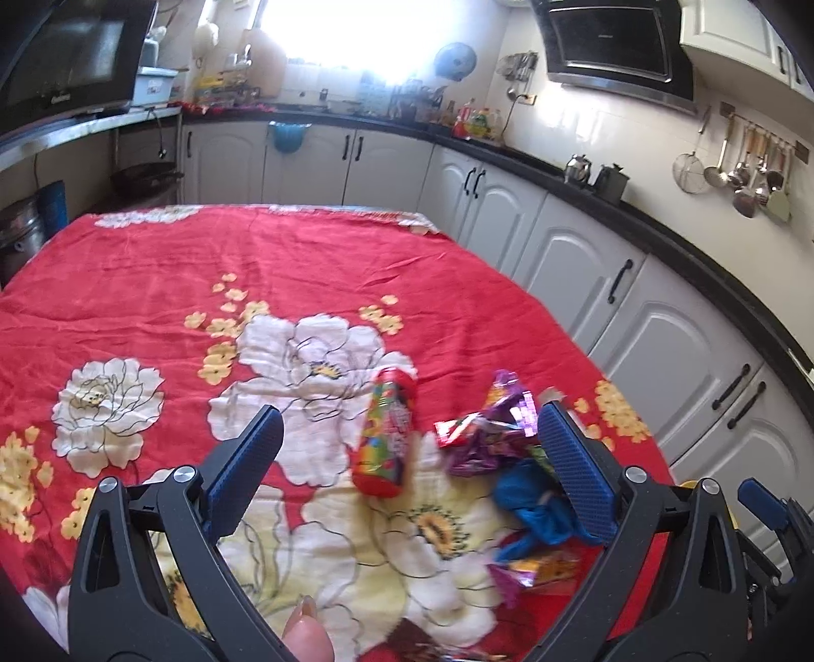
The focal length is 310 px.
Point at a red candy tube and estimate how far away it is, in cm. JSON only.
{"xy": [380, 461], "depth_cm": 17.1}
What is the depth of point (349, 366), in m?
0.258
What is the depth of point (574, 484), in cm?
7.8
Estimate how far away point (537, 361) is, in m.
0.330
